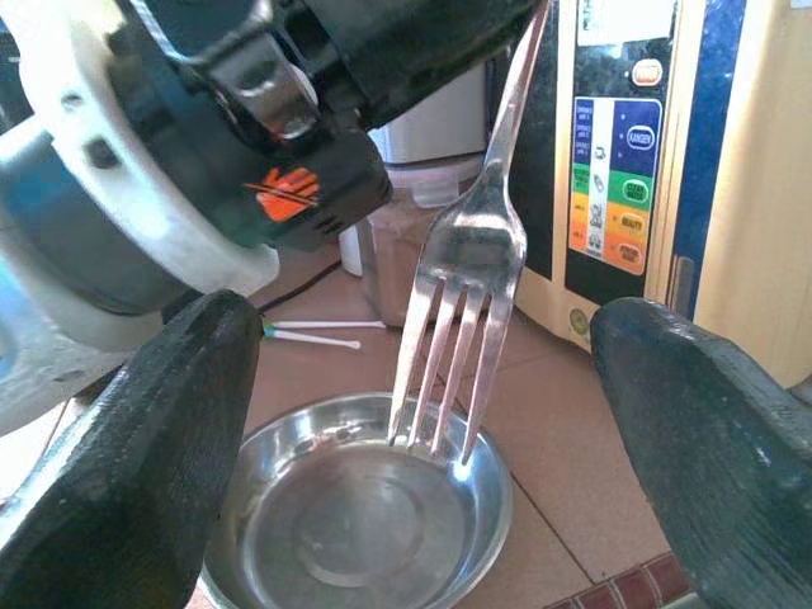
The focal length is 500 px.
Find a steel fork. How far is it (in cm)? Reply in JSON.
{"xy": [475, 250], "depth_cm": 12.7}
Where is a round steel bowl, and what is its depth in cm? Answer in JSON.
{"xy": [336, 520], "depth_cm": 28.7}
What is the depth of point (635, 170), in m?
0.29
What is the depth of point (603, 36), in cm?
28.6
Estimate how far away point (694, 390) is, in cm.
6.8
